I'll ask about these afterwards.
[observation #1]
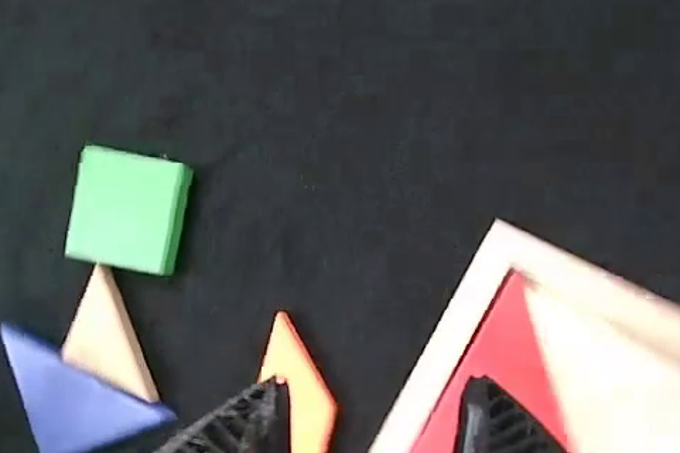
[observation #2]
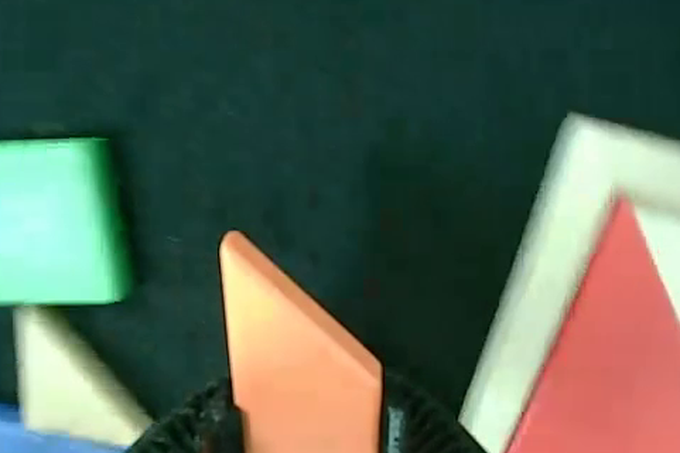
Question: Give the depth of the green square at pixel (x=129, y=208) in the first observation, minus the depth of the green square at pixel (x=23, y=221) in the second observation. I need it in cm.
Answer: 5.8

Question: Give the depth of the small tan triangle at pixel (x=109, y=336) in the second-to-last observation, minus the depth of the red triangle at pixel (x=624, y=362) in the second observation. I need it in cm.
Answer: 6.3

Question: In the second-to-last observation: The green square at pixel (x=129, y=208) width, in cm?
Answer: 3.7

